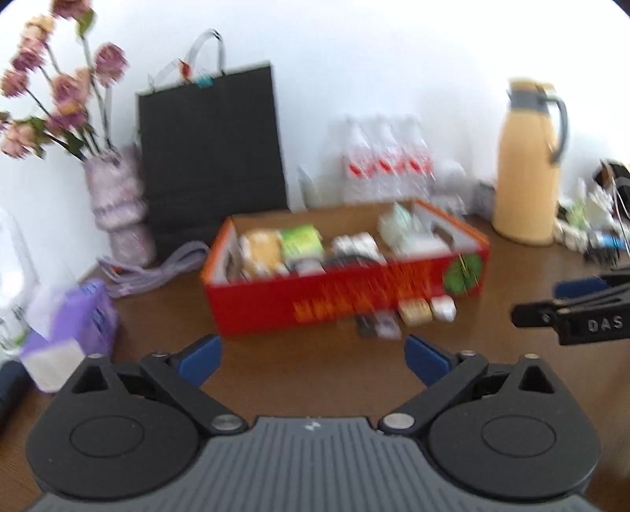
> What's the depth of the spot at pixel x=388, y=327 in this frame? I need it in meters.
The depth is 0.293 meters.
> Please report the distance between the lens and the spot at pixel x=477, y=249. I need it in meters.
Maybe 0.298 meters.
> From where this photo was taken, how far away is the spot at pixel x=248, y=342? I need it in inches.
Depth: 11.8 inches.
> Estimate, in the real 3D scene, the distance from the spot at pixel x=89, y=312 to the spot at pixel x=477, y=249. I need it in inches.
They're about 17.4 inches apart.
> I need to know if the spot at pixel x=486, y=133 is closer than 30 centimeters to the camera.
no
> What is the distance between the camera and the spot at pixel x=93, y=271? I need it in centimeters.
51.7 centimeters or so.
